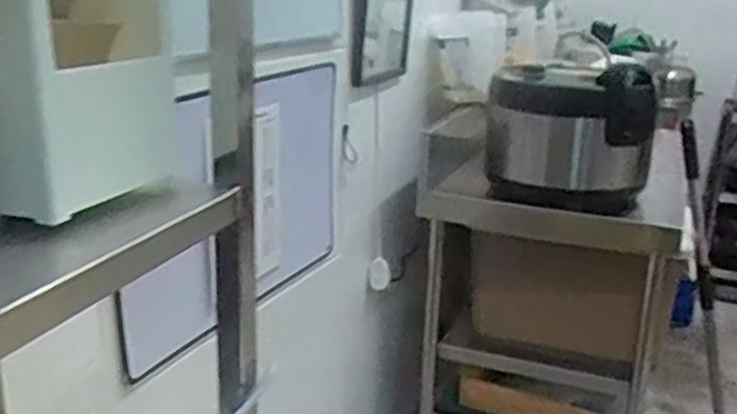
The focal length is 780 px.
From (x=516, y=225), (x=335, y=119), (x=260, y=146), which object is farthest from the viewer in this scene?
(x=516, y=225)

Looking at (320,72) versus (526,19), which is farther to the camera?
(526,19)

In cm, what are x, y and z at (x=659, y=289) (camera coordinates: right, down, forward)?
(63.4, 17.9, 169.6)

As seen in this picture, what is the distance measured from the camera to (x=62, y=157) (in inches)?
18.57

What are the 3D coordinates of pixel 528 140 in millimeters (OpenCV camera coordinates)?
(332, -138, 1620)

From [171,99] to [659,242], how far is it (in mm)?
1279

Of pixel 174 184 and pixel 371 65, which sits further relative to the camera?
pixel 371 65

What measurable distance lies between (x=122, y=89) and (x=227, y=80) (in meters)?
0.08

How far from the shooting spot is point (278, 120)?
49.04 inches

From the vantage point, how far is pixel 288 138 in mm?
1278

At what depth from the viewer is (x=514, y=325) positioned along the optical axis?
1.85 metres

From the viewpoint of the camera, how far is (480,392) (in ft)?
6.12

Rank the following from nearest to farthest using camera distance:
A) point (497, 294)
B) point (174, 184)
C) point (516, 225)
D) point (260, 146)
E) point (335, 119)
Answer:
1. point (174, 184)
2. point (260, 146)
3. point (335, 119)
4. point (516, 225)
5. point (497, 294)

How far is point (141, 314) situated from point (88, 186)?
590 mm

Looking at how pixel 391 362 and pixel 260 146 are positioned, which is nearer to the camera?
pixel 260 146

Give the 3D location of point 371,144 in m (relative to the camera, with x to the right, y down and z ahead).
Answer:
(0.005, -0.129, 1.616)

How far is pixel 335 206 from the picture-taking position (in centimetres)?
152.0

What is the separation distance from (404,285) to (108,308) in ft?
3.08

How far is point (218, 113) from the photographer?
0.58 meters

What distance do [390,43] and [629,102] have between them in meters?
0.61

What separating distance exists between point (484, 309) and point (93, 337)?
1.10 m

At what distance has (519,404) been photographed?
1835mm

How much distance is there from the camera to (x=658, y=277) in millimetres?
1673
